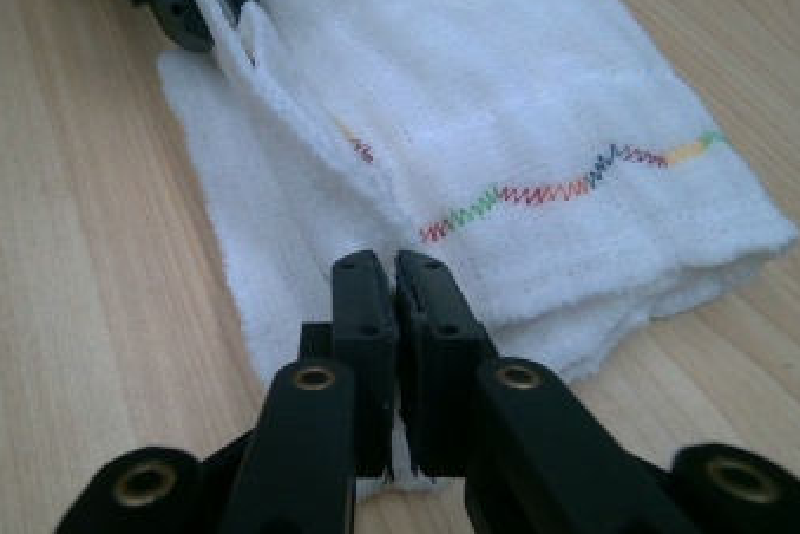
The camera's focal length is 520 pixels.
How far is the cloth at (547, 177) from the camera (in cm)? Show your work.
True size ≈ 14.3 cm
Edges: (201, 177), (753, 177)
Size in pixels = 753 − 201 = 552 px
Distance = focal length × true size ÷ size in pixels = 520 × 14.3 ÷ 552 = 13.5 cm
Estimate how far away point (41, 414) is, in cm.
12.3
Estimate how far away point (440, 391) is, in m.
0.074
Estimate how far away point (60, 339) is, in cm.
13.2
